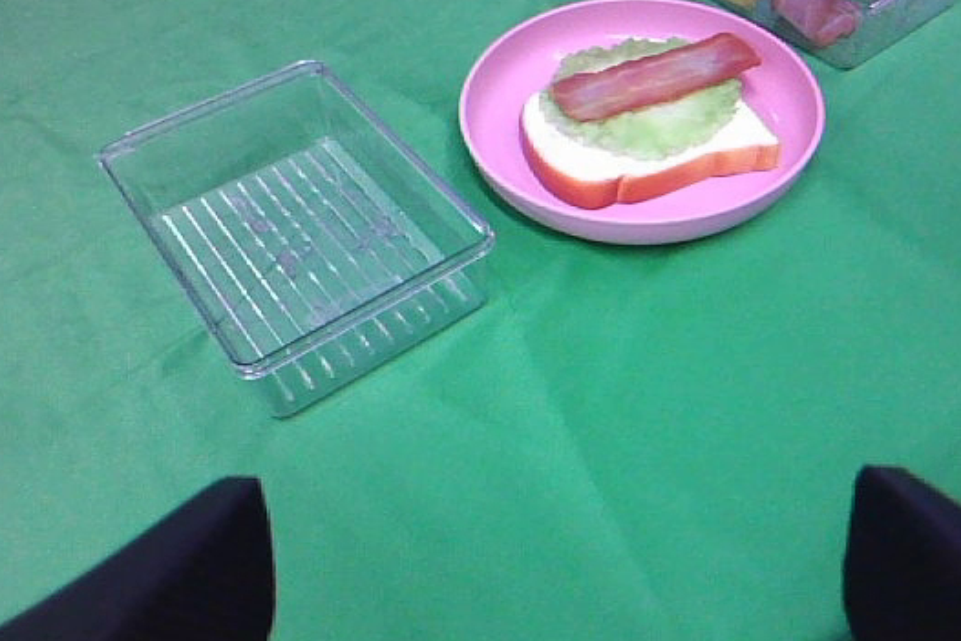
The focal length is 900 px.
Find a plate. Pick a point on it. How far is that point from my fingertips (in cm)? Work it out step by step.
Where the fingertips would meet: pixel (555, 534), depth: about 12.1 cm
Plate: pixel (519, 63), depth: about 57.4 cm
Ahead = object depth - fingertip depth = 57.4 - 12.1 = 45.3 cm
Right of the fingertips: about -2.3 cm
Down from the fingertips: about -18.1 cm
Straight-line distance = sqrt(ahead^2 + right^2 + down^2) = sqrt(45.3^2 + (-2.3)^2 + (-18.1)^2) = 48.8 cm
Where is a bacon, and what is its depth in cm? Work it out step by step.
Position in the image: (662, 77)
Edge pixels: (557, 105), (753, 50)
Apparent size = sqrt((753 - 557)^2 + (105 - 50)^2) = 204 px
True size: about 12.6 cm
Distance = focal length * true size / apparent size = 900 * 12.6 / 204 = 55.6 cm
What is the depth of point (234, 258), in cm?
49.3
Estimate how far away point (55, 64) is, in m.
0.62
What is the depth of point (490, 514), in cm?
39.0
